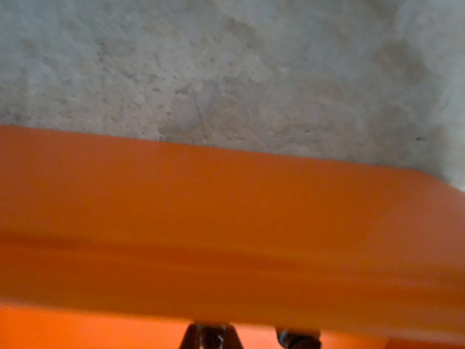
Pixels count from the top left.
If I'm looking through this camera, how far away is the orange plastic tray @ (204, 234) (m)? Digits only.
0.038
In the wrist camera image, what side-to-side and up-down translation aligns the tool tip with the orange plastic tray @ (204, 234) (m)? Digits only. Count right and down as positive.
[0.000, -0.066]
